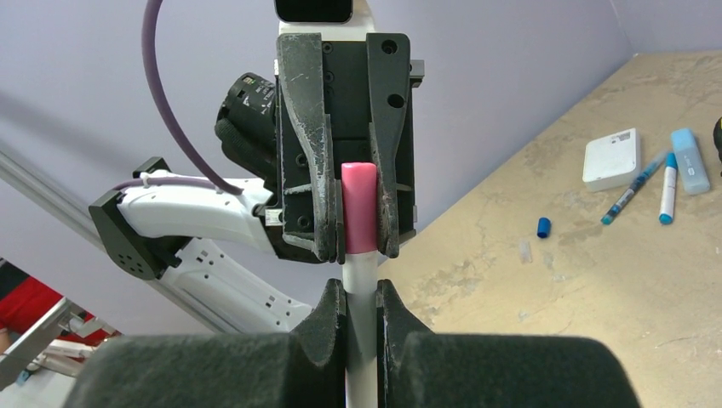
[request] Determine the physical width of the pink cap near (357, 172).
[reply] 0.010 meters
[request] Tell which is farther away: the pink cap near (357, 172) or the blue cap near (545, 224).
(1) the blue cap
(2) the pink cap
[reply] (1) the blue cap
[request] How long is the pink cap near (357, 172)?
(1) 0.014 meters
(2) 0.063 meters
(3) 0.030 meters
(4) 0.007 meters
[reply] (3) 0.030 meters
